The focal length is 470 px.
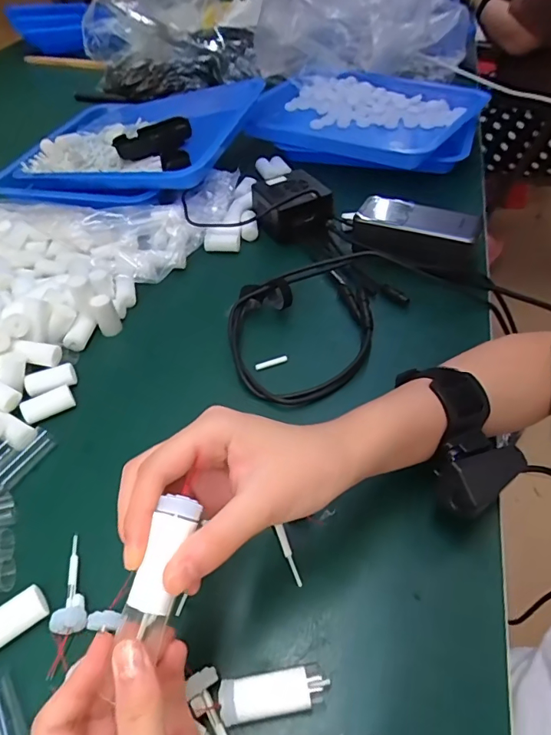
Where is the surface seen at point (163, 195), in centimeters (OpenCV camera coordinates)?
(-14.8, -22.8, 61.9)

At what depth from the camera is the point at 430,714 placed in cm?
25.5

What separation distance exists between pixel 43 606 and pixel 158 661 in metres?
0.122

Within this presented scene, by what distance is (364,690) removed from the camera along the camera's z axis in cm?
26.4

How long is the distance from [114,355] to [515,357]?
369 millimetres

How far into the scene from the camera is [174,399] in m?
0.491

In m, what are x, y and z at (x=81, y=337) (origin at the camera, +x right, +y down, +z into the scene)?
(-0.192, -0.030, 0.463)

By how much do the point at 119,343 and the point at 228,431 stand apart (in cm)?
29.0

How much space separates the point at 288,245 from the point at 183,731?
46.6 cm

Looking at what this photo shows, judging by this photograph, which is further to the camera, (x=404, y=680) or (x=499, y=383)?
(x=499, y=383)

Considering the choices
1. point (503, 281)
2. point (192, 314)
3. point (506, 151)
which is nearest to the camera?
point (192, 314)

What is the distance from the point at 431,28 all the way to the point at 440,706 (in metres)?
1.002

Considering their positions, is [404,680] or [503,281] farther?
[503,281]

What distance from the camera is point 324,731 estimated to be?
25.1 cm

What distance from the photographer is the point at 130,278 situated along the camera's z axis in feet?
1.610

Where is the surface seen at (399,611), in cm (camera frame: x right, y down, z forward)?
(7.7, 15.2, 29.1)

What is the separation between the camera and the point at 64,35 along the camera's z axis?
1196 millimetres

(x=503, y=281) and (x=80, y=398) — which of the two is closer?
(x=80, y=398)

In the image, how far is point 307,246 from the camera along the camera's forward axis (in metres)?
0.545

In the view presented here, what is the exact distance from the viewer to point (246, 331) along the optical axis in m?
0.468

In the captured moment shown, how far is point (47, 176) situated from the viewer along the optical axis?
2.125 feet

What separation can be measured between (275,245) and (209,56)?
0.621 m

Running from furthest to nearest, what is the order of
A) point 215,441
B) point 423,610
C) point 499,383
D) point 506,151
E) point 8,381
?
1. point 506,151
2. point 8,381
3. point 499,383
4. point 423,610
5. point 215,441
